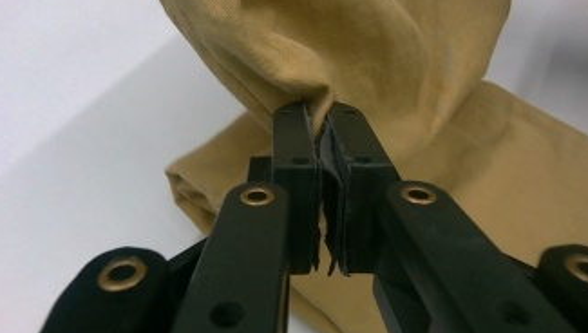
### What's the depth to the spot at [44, 26]?
[A] 276 millimetres [B] 165 millimetres [C] 462 millimetres
A

### What's the camera depth reading for the spot at [375, 69]?
[A] 80 millimetres [B] 130 millimetres
B

### Please determine how far apart the spot at [485, 248] and the spot at [458, 321] are. I need it in mm.
15 millimetres.

### Guess how far the spot at [105, 87] is from the lens.
[A] 244 millimetres [B] 118 millimetres [C] 501 millimetres
A

### What distance is the spot at [458, 321] from the camera at?
[A] 10 millimetres [B] 17 millimetres [C] 29 millimetres [D] 51 millimetres
D

